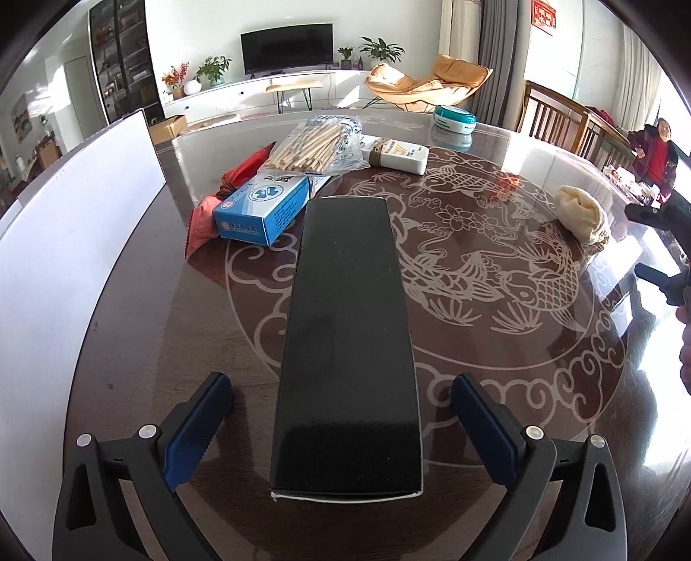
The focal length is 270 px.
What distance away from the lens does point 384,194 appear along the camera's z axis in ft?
0.654

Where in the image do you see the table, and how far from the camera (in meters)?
[529,385], 0.105 meters

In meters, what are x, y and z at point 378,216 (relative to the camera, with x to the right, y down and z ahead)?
(0.022, -0.043, 0.138)

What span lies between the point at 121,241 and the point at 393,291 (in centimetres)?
21.9

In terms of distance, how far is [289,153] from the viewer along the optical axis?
0.162m

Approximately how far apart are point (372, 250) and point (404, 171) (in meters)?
0.149

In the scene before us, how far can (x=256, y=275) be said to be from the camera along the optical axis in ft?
0.487

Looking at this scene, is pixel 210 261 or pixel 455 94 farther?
pixel 455 94

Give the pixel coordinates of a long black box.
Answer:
(350, 345)

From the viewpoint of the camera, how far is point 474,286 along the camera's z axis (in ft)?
0.467

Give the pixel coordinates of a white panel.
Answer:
(65,242)

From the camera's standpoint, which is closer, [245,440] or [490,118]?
[245,440]

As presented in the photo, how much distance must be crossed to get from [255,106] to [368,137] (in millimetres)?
2442

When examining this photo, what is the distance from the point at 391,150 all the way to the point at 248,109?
2.494 meters

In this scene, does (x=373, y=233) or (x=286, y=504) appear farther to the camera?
(x=373, y=233)

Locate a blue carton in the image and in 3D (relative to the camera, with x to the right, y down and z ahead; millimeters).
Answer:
(261, 207), at (-44, -51, 142)

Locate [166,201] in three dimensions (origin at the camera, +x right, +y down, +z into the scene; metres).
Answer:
(-0.170, -0.093, 0.210)

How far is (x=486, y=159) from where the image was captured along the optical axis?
0.270 meters

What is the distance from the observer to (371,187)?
0.675ft

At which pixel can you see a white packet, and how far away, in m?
[397, 156], 0.217 m

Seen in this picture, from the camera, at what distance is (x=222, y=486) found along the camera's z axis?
0.081m

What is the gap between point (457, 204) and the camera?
0.195 metres
